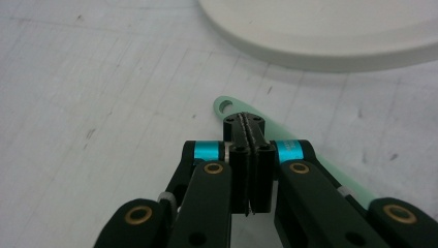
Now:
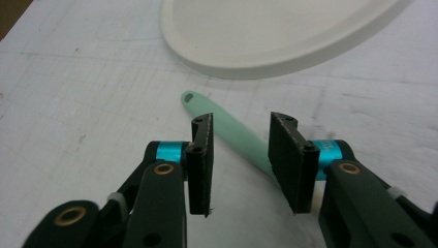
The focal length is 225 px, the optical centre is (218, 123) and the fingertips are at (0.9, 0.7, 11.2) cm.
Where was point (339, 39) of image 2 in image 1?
out of view
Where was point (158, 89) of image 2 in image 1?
[193, 76]
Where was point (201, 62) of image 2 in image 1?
[258, 42]
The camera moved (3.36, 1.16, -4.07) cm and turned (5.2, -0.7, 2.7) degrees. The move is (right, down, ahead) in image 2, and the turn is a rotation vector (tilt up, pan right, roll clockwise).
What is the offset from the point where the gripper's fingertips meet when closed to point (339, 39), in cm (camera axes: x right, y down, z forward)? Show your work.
Match in image 1: out of view, so can't triangulate
Depth ≈ 12.2 cm
Right of the camera = (x - centre x) * depth / focal length = (339 - 218) * 12.2 / 225 = 6.6 cm
Down from the camera = (y - centre y) * depth / focal length = (39 - 123) * 12.2 / 225 = -4.6 cm
Offset = (right, down, depth) - fingertips = (6.6, -4.6, 12.2) - (0.9, 0.7, 11.2) = (5.7, -5.3, 1.0) cm
Between the fingers? no
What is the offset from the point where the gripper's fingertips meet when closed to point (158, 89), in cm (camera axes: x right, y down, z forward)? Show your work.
Match in image 1: (193, 76)
Lens distortion: small
Without the rotation = (193, 76) rotated by (-5.2, 0.7, -2.7) degrees = (194, 98)
Disparity in x = 194 - 158 = 36 px
Pixels from centre = 194 - 218 = -24 px
Depth = (focal length * move right - pixels from centre * move ahead) / disparity = (225 * 3.36 - (-24) * (-4.07)) / 36 = (756 - 97.68) / 36 = 658.32 / 36 = 18.3 cm
Right of the camera = (x - centre x) * depth / focal length = (158 - 218) * 18.3 / 225 = -4.9 cm
Down from the camera = (y - centre y) * depth / focal length = (89 - 123) * 18.3 / 225 = -2.8 cm
Offset = (right, down, depth) - fingertips = (-4.9, -2.8, 18.3) - (0.9, 0.7, 11.2) = (-5.8, -3.5, 7.1) cm
Between the fingers? no
